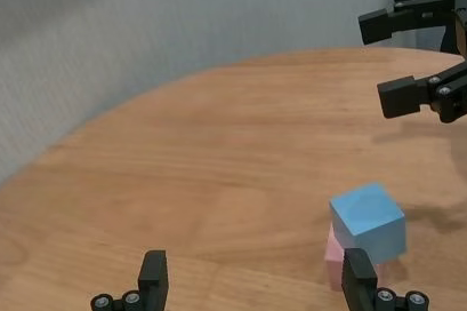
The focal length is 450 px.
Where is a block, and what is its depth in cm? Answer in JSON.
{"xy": [367, 218], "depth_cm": 23.5}
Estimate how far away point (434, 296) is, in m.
0.26
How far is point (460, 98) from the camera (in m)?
0.21
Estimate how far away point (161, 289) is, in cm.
16.1
